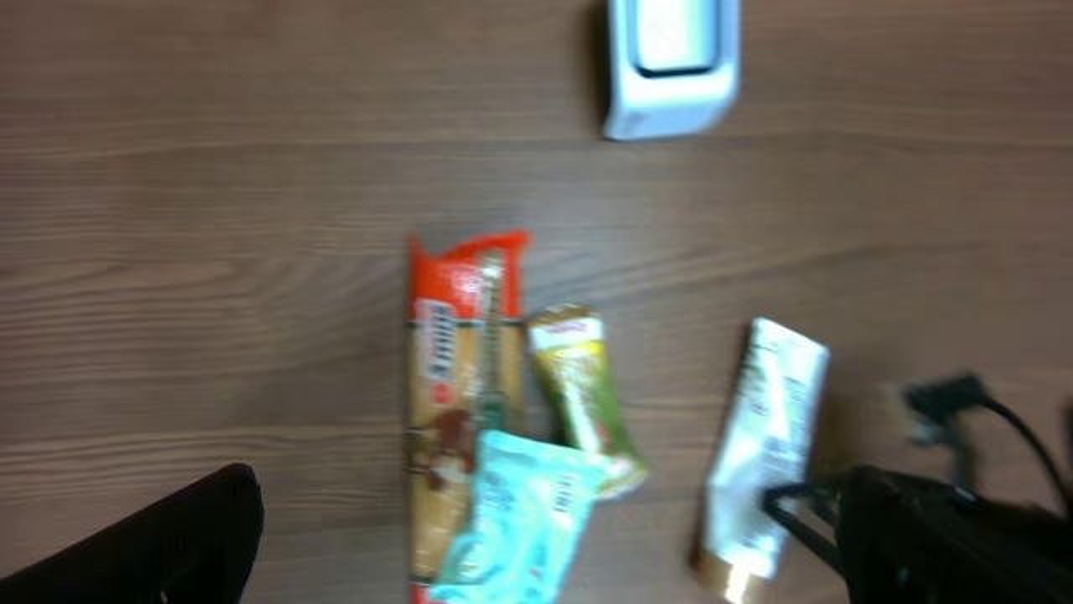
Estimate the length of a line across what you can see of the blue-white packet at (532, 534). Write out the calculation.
True size ≈ 7.2 cm
Edges: (472, 515), (576, 548)
Apparent size = sqrt((576 - 472)^2 + (548 - 515)^2) = 109 px
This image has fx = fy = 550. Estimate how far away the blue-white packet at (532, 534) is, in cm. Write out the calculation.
Distance = focal length * true size / apparent size = 550 * 7.2 / 109 = 36.3 cm
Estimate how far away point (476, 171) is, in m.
0.432
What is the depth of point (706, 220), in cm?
45.4
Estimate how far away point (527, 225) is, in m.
0.435
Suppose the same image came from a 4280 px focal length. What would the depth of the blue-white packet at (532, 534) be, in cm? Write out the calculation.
Distance = focal length * true size / apparent size = 4280 * 7.2 / 109 = 282.7 cm
